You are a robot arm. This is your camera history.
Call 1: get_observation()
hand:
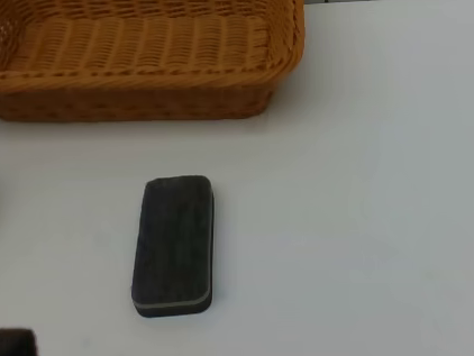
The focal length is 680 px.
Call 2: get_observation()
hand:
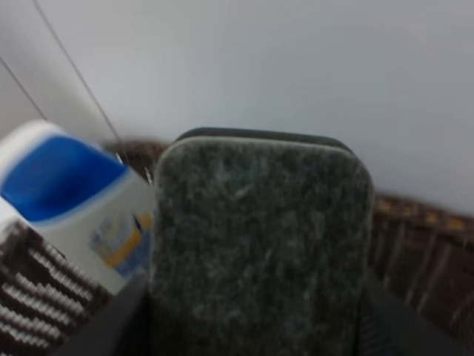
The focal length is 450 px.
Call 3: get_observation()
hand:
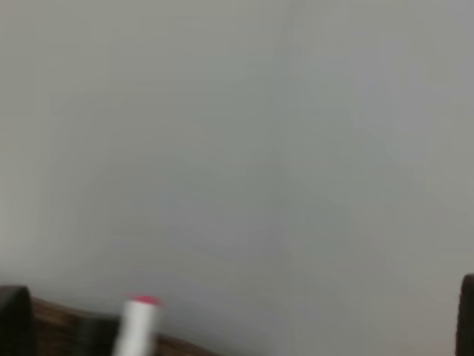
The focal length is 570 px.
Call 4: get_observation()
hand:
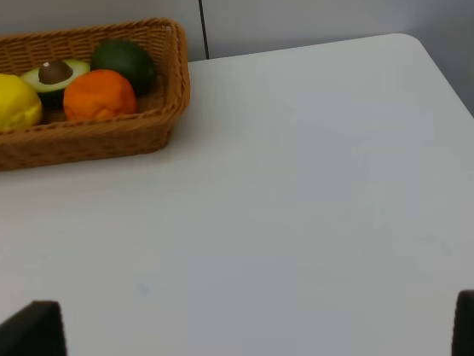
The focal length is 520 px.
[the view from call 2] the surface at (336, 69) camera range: 0.281 meters
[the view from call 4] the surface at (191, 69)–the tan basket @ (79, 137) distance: 0.217 meters
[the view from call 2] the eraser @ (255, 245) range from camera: 0.105 meters
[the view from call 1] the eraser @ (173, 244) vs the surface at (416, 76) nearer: The eraser @ (173, 244)
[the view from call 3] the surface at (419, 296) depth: 0.375 meters
